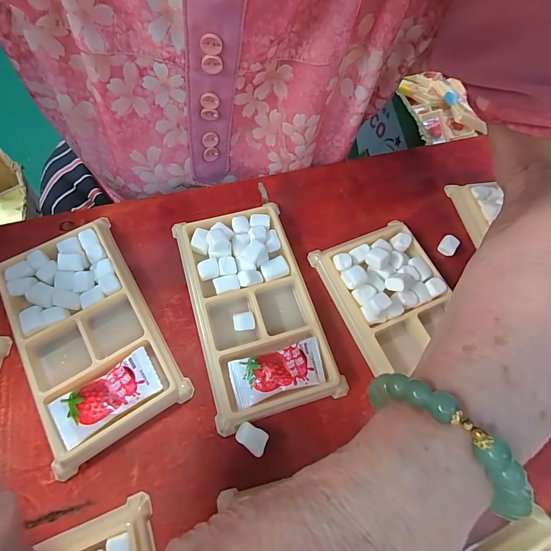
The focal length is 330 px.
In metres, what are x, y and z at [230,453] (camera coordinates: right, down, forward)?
(-0.027, 0.098, 0.194)

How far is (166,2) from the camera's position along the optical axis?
154 mm

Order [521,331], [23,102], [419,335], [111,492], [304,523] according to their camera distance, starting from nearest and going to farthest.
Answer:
[304,523]
[521,331]
[111,492]
[419,335]
[23,102]

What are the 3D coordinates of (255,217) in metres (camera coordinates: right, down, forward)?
(-0.016, -0.044, 0.235)

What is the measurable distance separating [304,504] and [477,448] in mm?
59

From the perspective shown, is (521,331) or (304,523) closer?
(304,523)

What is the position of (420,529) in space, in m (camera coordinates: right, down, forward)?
(0.043, 0.076, 0.115)

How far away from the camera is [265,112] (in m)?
0.232

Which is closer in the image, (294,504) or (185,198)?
(294,504)

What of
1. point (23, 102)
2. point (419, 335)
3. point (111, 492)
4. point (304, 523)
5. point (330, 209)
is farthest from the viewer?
point (23, 102)

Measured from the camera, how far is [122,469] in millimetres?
183

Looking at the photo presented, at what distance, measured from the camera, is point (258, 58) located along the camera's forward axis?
0.614 feet

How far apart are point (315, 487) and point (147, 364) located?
0.374 ft

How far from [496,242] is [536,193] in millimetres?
36

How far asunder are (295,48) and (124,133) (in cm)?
12.7

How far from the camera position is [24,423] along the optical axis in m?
0.181

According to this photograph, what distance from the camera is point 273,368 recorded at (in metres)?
0.198

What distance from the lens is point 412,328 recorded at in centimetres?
23.1

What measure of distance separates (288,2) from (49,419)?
259 millimetres

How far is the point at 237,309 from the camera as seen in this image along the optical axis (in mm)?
221

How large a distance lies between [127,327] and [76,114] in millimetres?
153

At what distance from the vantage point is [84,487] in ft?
0.581

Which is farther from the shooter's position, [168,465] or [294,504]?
[168,465]
